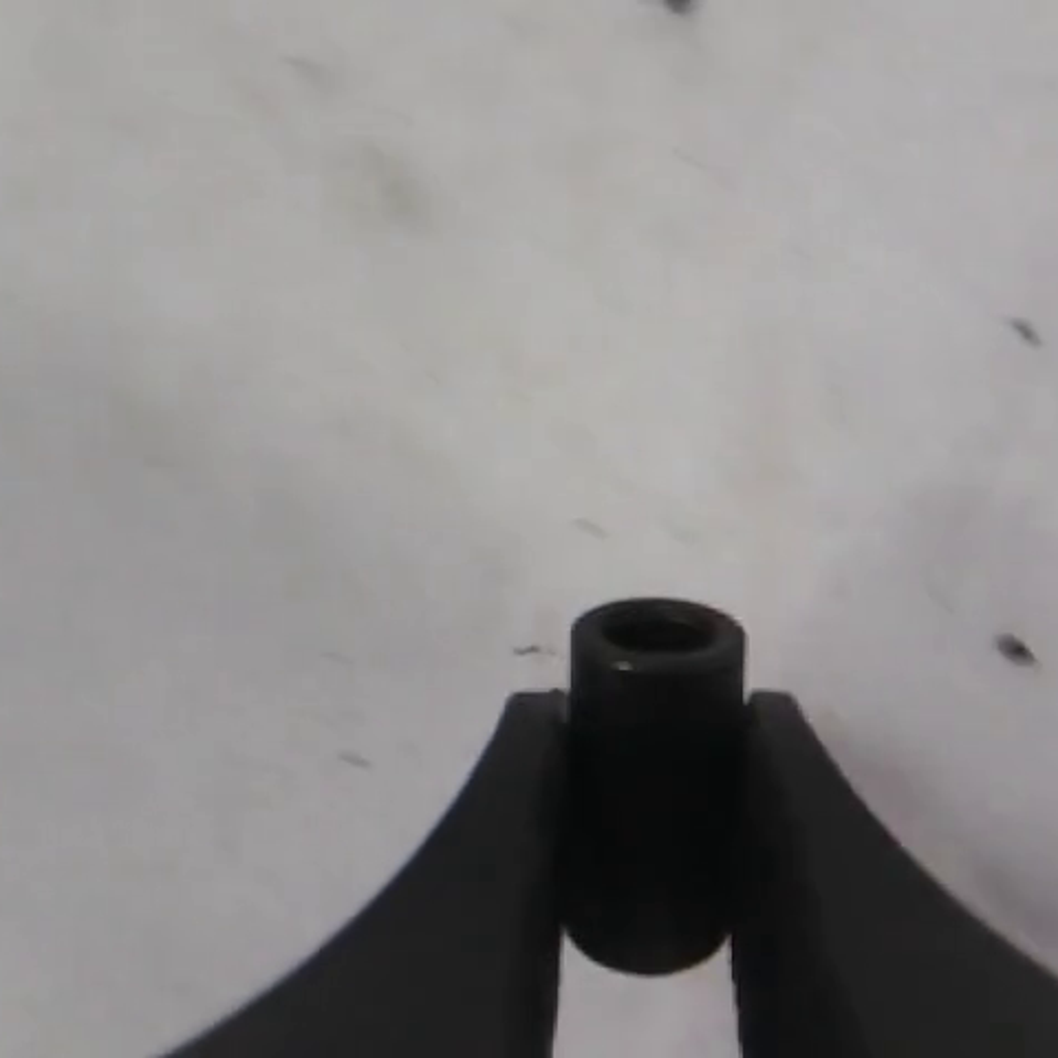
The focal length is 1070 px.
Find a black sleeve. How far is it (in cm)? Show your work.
Location: (657, 796)
Edge pixels: (641, 975), (664, 599)
Size in pixels = √((664 - 641)² + (975 - 599)²) = 377 px
Real size ≈ 3.8 cm
Depth = focal length · real size / size in pixels = 1070 · 3.8 / 377 = 10.8 cm
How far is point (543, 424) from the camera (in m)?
0.22
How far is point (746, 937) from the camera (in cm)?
9.4
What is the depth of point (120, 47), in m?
0.27
